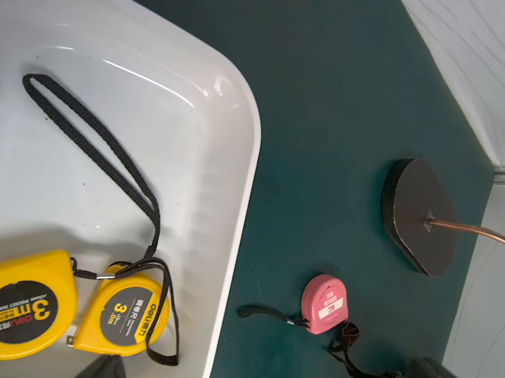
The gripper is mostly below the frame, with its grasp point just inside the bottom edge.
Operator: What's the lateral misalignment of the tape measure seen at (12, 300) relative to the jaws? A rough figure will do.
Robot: Left 6 inches.
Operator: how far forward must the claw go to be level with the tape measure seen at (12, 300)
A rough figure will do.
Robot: 3 inches.
